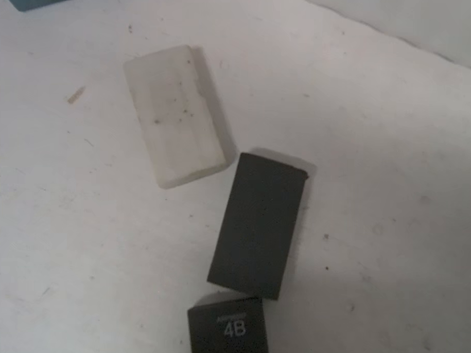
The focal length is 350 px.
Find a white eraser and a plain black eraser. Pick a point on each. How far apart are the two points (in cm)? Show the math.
White eraser: pixel (177, 115), depth ~ 12.3 cm
Plain black eraser: pixel (258, 226), depth ~ 12.0 cm
Offset in the image plane ~ 4.6 cm
Depth offset = 12.3 - 12.0 = 0.3 cm
Straight-line distance = sqrt(offset in the image plane**2 + depth offset**2) = sqrt(4.6**2 + 0.3**2) = 4.6 cm
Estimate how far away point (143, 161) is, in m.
0.131
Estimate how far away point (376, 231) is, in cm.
13.2
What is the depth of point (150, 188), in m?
0.130
